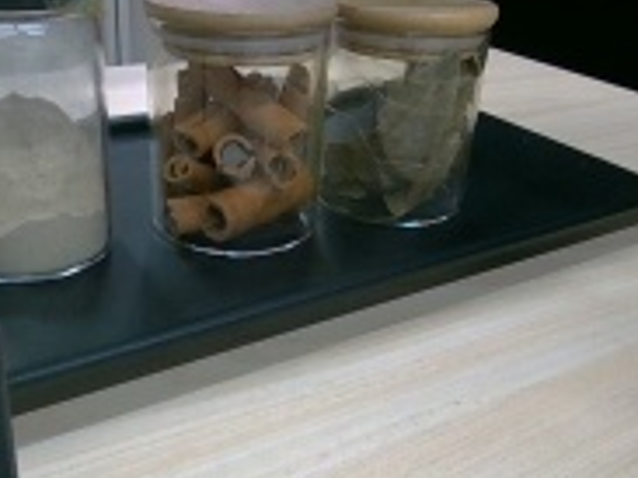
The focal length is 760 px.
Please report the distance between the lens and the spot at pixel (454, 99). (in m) 0.330 metres
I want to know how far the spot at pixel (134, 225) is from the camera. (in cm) 32.2 centimetres
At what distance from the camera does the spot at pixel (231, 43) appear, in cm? 27.1 centimetres
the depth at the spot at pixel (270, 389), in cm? 23.3 centimetres
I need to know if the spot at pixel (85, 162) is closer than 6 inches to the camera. No
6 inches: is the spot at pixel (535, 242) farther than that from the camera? Yes
